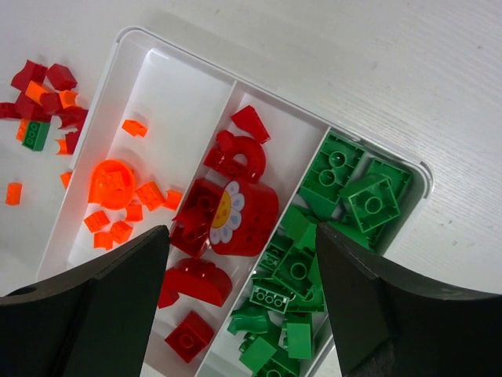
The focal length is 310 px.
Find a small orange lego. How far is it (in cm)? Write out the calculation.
Position in the image: (96, 221)
Edges: (88, 226), (106, 215)
Size in pixels = sqrt((106 - 88)^2 + (226 - 215)^2) = 21 px
Physical size ≈ 2.0 cm
Depth = focal length * physical size / size in pixels = 310 * 2.0 / 21 = 29.5 cm
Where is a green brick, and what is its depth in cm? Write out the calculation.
Position in the image: (37, 129)
Edges: (31, 149), (40, 122)
Size in pixels = sqrt((40 - 31)^2 + (149 - 122)^2) = 28 px
Physical size ≈ 2.9 cm
Depth = focal length * physical size / size in pixels = 310 * 2.9 / 28 = 32.1 cm
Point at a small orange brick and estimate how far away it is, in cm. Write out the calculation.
Position in the image: (149, 192)
Edges: (143, 184), (157, 207)
Size in pixels = sqrt((157 - 143)^2 + (207 - 184)^2) = 27 px
Physical size ≈ 2.4 cm
Depth = focal length * physical size / size in pixels = 310 * 2.4 / 27 = 27.6 cm
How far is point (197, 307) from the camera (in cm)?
30.4
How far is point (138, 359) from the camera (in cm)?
11.0
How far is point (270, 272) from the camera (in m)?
0.27
